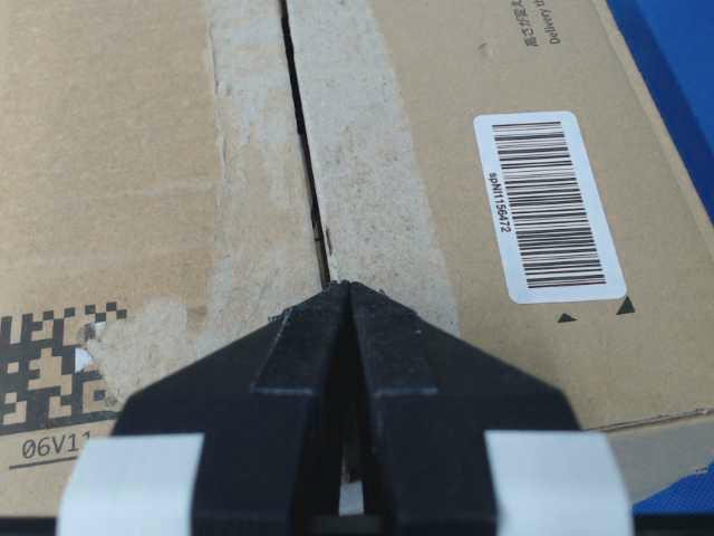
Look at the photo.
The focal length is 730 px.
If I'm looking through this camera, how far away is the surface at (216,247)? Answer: 15.7 centimeters
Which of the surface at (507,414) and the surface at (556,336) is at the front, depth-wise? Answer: the surface at (507,414)
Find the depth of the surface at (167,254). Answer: 15.7 centimeters
